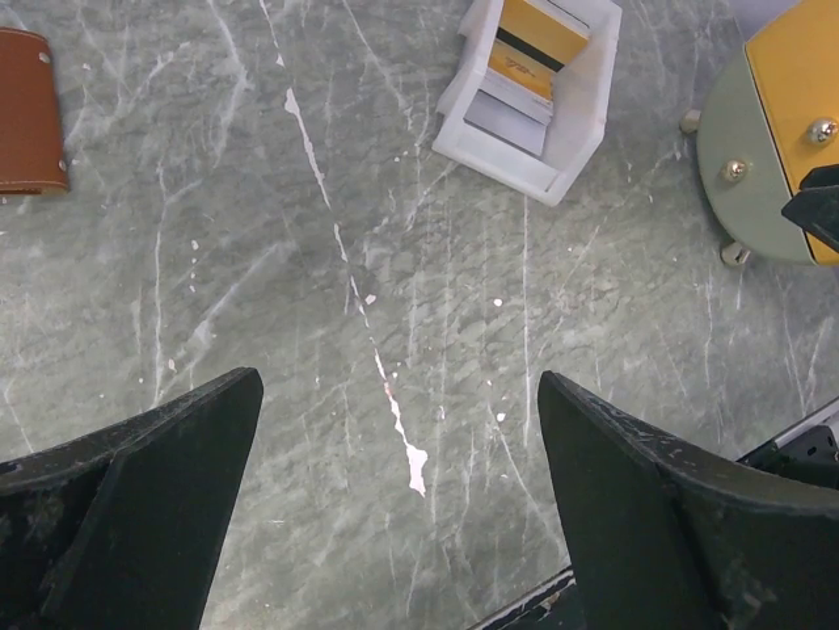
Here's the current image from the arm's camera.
Project the fingertip-to-brown card holder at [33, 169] vector onto the approach axis: how long is it? -> about 0.18 m
Compute the lateral displacement of the brown card holder from the center of the fingertips. -> 0.24 m to the left
